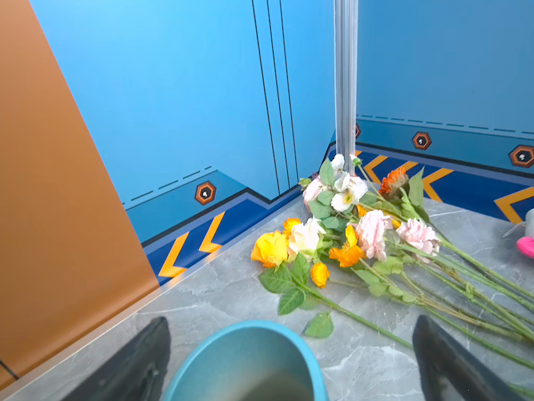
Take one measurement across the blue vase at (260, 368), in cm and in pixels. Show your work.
Physical size ≈ 6.4 cm
Edges: (180, 368), (319, 368)
Size in pixels = 319 - 180 = 139 px
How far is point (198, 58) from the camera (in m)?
0.43
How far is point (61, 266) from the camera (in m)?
0.37
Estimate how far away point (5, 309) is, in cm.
33.3
